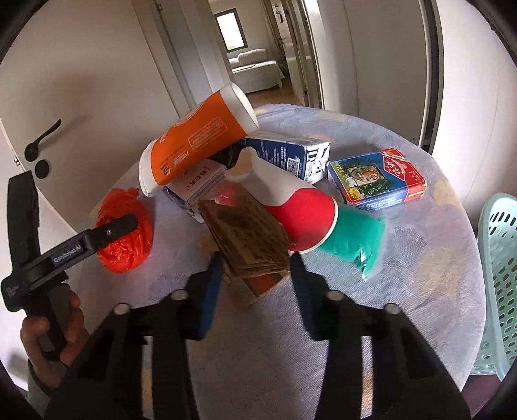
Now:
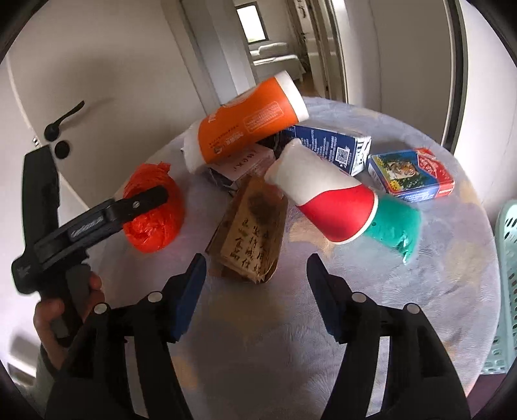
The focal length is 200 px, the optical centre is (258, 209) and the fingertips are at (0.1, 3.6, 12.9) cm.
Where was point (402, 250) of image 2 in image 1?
[359, 265]
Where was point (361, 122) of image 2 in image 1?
[325, 127]
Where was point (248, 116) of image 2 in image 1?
[193, 134]
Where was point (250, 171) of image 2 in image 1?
[202, 189]
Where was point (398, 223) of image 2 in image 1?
[354, 236]
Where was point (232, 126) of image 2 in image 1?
[179, 146]
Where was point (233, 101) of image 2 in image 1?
[180, 121]
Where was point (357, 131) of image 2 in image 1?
[317, 136]
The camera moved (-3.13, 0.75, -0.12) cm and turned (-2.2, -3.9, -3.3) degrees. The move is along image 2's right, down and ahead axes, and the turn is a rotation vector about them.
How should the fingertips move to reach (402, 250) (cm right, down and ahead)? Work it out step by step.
Same point in image 1: (359, 265)
Lens distortion: too large to triangulate
Depth by eye ~ 11.8 cm
Right of the camera ~ 10.7 cm
Down from the camera ~ 3.0 cm
Offset = (right, down, depth) - fingertips = (10.7, 3.0, 11.8) - (0.1, 3.6, 12.9) = (10.6, -0.6, -1.1) cm
Between the fingers? no
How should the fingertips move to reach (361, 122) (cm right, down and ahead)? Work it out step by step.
Same point in image 1: (325, 127)
Lens distortion: too large to triangulate
Depth by eye ~ 24.9 cm
Right of the camera ~ 15.5 cm
Down from the camera ~ -13.1 cm
Offset = (right, down, depth) - fingertips = (15.5, -13.1, 24.9) - (0.1, 3.6, 12.9) = (15.4, -16.7, 12.0) cm
Between the fingers? no
